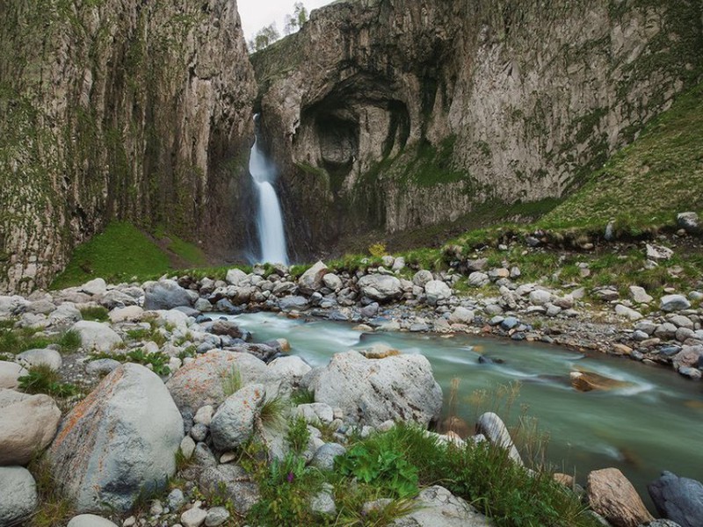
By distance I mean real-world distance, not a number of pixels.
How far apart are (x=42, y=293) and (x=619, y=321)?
26223mm

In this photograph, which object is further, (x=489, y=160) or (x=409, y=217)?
(x=409, y=217)

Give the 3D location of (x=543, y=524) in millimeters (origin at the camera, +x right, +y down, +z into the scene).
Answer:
(1390, 1893, 2652)

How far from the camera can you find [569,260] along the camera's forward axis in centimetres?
1338

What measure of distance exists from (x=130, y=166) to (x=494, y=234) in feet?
110

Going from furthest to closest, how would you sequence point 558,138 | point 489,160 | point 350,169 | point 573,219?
point 350,169
point 489,160
point 558,138
point 573,219

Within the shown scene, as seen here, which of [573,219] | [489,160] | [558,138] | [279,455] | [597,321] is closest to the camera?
[279,455]

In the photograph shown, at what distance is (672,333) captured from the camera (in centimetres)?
855

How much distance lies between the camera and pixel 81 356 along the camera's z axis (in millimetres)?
5707

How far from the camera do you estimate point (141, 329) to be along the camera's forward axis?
7.87 metres

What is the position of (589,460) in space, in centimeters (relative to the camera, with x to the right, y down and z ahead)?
(308, 256, 475)

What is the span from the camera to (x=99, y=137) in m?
30.7

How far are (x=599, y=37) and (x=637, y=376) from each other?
115ft

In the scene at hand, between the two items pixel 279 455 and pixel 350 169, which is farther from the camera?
pixel 350 169

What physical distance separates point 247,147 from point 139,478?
51.3 meters

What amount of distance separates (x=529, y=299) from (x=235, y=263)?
110 feet

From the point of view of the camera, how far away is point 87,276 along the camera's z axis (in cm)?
2552

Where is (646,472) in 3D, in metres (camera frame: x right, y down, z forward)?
(3.66, 2.60, 4.55)

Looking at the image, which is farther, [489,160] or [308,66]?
[308,66]

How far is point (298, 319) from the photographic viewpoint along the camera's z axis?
545 inches

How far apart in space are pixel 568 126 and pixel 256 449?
126 feet

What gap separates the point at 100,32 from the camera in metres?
31.6

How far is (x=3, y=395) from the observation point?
3164 mm
